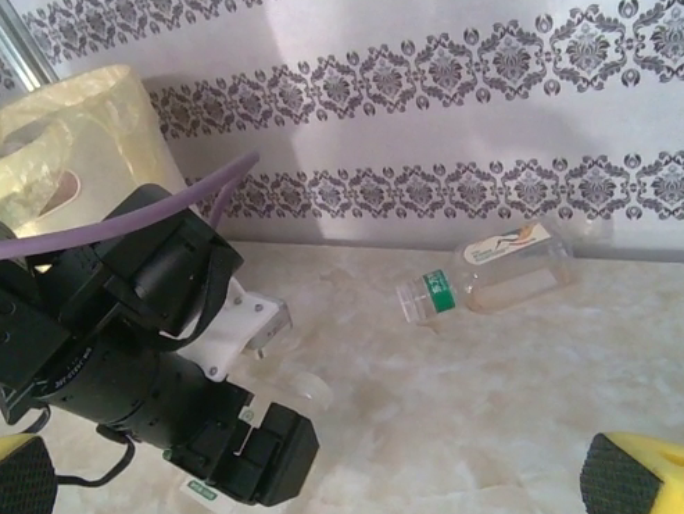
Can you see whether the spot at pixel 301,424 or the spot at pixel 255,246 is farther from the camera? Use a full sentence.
Comparing the spot at pixel 301,424 with the spot at pixel 255,246, the object at greater depth is the spot at pixel 255,246.
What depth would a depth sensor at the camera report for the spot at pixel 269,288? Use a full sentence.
The distance between the lens and the spot at pixel 269,288 is 68.8 centimetres.
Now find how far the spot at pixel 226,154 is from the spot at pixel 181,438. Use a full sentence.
The 3D distance between the spot at pixel 181,438 and the spot at pixel 226,154 comes to 45.4 centimetres.
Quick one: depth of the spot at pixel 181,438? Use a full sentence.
The spot at pixel 181,438 is at a depth of 33.1 centimetres.
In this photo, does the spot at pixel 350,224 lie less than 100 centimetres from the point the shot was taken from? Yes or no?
Yes
